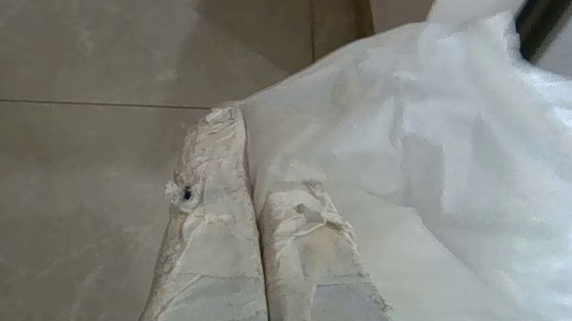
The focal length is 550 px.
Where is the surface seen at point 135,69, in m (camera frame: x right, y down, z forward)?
(-0.257, -0.154, 0.900)

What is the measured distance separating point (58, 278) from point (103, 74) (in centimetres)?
35.5

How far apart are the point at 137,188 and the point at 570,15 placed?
573 millimetres

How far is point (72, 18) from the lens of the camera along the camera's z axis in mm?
948

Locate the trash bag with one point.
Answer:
(459,207)

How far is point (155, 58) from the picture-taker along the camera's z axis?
3.008ft

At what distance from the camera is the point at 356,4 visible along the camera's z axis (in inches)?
39.18

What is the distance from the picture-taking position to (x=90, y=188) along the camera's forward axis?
2.572 feet

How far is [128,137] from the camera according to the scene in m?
0.834

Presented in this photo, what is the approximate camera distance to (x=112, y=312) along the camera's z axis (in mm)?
699

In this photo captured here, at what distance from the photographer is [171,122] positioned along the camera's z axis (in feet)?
2.809

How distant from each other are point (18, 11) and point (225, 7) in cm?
38.3

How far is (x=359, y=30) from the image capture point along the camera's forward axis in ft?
3.188

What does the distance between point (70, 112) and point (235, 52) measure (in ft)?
0.969

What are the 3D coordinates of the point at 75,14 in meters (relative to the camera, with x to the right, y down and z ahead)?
(-0.385, -0.267, 0.951)
